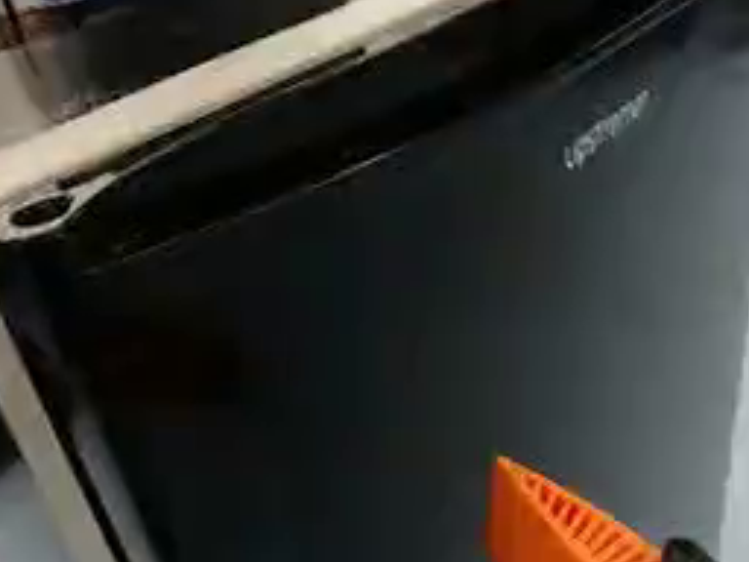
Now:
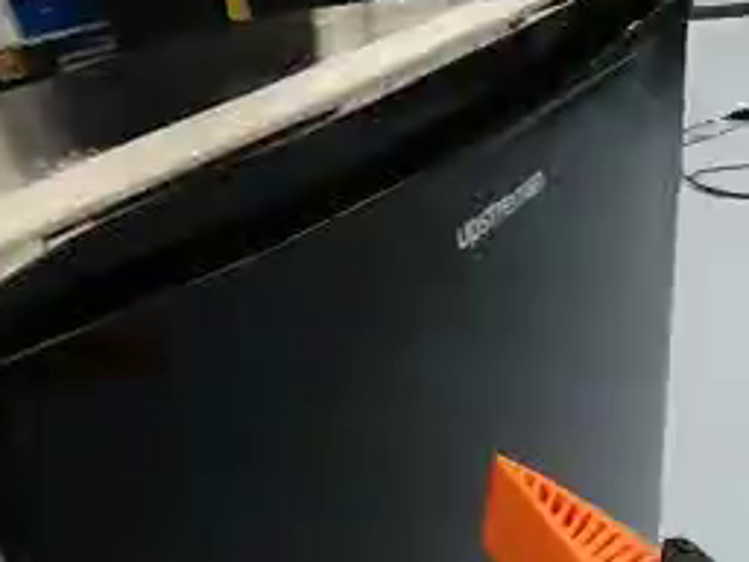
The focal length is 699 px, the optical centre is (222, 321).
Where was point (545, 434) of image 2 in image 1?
[629, 375]
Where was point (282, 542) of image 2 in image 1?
[378, 472]
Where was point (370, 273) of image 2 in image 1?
[473, 190]
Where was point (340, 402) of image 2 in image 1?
[439, 327]
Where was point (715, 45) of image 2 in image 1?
out of view
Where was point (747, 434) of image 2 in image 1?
out of view
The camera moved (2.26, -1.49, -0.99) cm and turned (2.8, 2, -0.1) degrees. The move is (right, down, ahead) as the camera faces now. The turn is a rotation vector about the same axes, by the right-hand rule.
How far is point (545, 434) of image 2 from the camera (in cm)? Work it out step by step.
In image 1: (629, 375)
Lens distortion: small
Without the rotation = (629, 375) rotated by (-2.8, -2, 0.1) degrees = (599, 409)
Disparity in x = 599 - 545 = 54 px
Pixels from centre = 599 - 222 = 377 px
Depth = (focal length * move right - pixels from centre * move ahead) / disparity = (699 * 2.26 - 377 * (-0.99)) / 54 = (1579.74 - (-373.23)) / 54 = 1952.97 / 54 = 36.2 cm
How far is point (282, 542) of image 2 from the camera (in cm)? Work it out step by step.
In image 1: (378, 472)
Lens distortion: small
Without the rotation = (378, 472) rotated by (-2.8, -2, 0.1) degrees = (354, 507)
Disparity in x = 354 - 282 = 72 px
Pixels from centre = 354 - 222 = 132 px
Depth = (focal length * move right - pixels from centre * move ahead) / disparity = (699 * 2.26 - 132 * (-0.99)) / 72 = (1579.74 - (-130.68)) / 72 = 1710.42 / 72 = 23.8 cm
